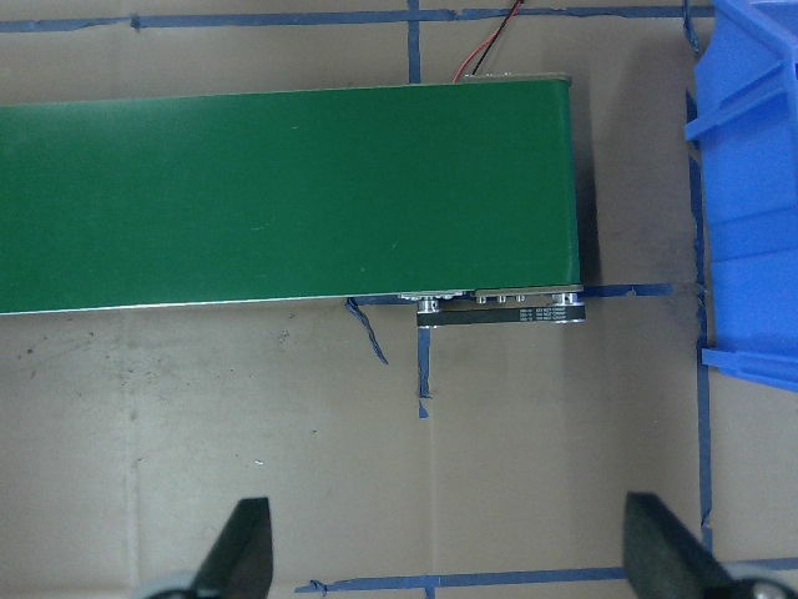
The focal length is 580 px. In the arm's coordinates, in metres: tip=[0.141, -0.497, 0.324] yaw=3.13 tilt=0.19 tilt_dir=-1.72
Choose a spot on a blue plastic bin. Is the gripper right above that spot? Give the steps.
Blue plastic bin: at (743, 127)
Going straight down, the gripper lands at: (408, 397)
Error right in the image ≈ 0.248 m
Error up in the image ≈ 0.198 m
Image right, in the arm's axes = (cos(yaw), sin(yaw)) = (cos(3.13), sin(3.13)) = (-1.000, 0.012)
Image up, in the arm's axes = (-sin(yaw), cos(yaw)) = (-0.012, -1.000)
Move = error right × image right + error up × image up = 0.248 × (-1.000, 0.012) + 0.198 × (-0.012, -1.000) = (-0.250, -0.195) m
Target = tip + move = (0.141, -0.497) + (-0.250, -0.195) = (-0.109, -0.692) m
Length of the move = √((-0.250)² + (-0.195)²) = 0.317 m
Lined up (within 0.02 m)? 0.317 ≥ 0.02, so no
